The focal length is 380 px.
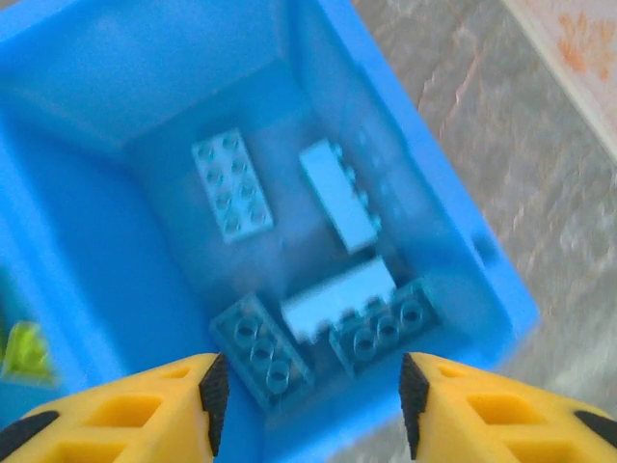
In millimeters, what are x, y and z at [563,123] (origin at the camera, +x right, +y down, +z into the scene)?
(171, -71, 255)

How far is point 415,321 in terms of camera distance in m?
0.222

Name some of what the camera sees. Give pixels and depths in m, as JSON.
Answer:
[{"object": "blurred brick", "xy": [338, 299], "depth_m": 0.209}]

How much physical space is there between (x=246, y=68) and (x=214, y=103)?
0.032 m

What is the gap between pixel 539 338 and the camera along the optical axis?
245mm

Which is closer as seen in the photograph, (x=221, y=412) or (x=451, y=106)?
(x=221, y=412)

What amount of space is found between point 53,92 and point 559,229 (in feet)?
0.997

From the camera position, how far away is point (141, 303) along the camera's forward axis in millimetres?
173

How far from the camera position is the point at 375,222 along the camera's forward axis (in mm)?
219

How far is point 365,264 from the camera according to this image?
0.216 m

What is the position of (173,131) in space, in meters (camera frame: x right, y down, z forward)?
(-0.094, -0.065, 0.252)

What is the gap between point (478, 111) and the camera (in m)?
0.256

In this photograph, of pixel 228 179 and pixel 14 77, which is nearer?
pixel 14 77

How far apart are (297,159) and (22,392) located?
0.767ft

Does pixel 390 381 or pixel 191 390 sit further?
pixel 390 381

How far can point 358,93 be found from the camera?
0.163 meters

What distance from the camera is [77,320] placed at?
0.137m

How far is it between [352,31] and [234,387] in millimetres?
193
